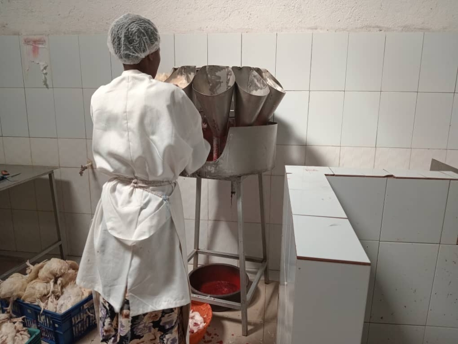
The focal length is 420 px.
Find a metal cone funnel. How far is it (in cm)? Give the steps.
Location: (215, 98)
Edge pixels: (212, 65), (217, 158)
Size in the image = sqrt((217 - 212)**2 + (158 - 65)**2) = 93 px
Physical size ~ 43.2 cm
Distance = focal length * physical size / size in the image = 420 * 43.2 / 93 = 195.1 cm
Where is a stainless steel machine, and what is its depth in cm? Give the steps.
Location: (235, 153)
Edge pixels: (235, 67), (244, 335)
Size in the image = sqrt((244 - 235)**2 + (335 - 67)**2) = 268 px
Physical size ~ 128.8 cm
Distance = focal length * physical size / size in the image = 420 * 128.8 / 268 = 201.9 cm
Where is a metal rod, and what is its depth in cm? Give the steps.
Location: (241, 257)
Edge pixels: (238, 179), (245, 335)
Size in the image = sqrt((245 - 238)**2 + (335 - 179)**2) = 156 px
Physical size ~ 82.7 cm
Distance = focal length * physical size / size in the image = 420 * 82.7 / 156 = 222.7 cm
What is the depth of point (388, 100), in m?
2.435
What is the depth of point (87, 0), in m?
2.596
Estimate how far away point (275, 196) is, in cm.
266.7
